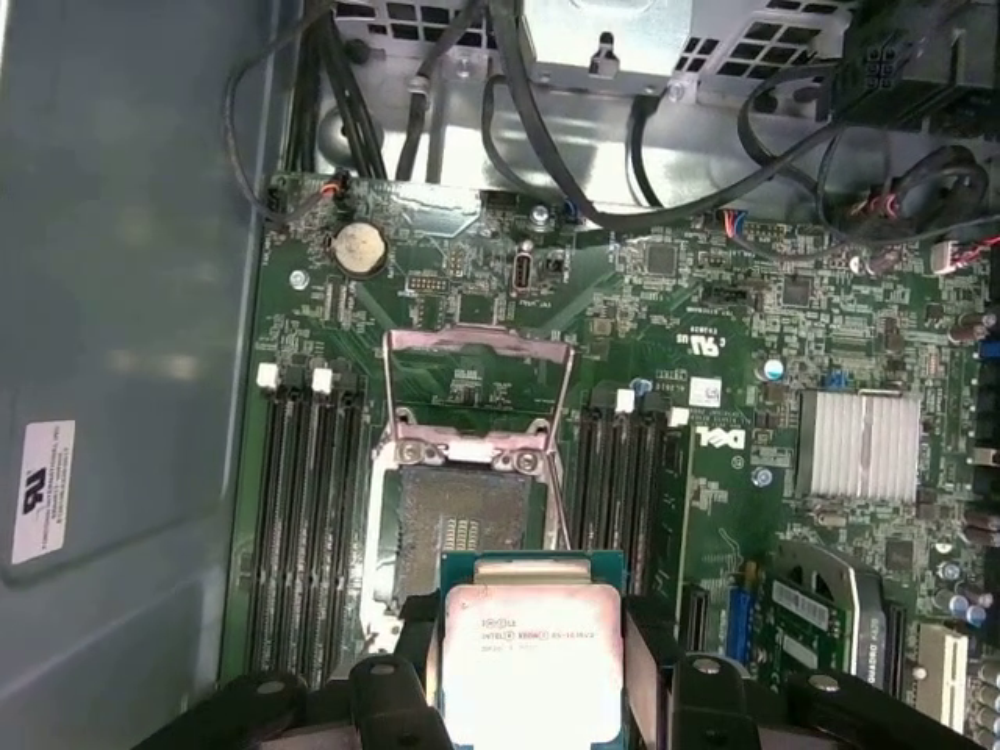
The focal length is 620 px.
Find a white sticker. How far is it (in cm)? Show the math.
Position in the image: (42, 488)
Edge pixels: (37, 557), (49, 420)
Apparent span = √((49 − 37)² + (557 − 420)²) = 138 px
True span ≈ 3.1 cm
Depth = focal length × true span / apparent span = 620 × 3.1 / 138 = 13.9 cm
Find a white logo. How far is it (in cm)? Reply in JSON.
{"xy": [719, 439], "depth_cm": 25.6}
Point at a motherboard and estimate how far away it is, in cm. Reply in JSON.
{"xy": [733, 311], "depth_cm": 25.8}
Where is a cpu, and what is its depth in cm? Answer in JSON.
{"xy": [528, 655], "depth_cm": 14.4}
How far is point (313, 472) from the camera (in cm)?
24.7
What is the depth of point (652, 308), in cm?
25.7
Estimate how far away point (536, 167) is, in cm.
27.1
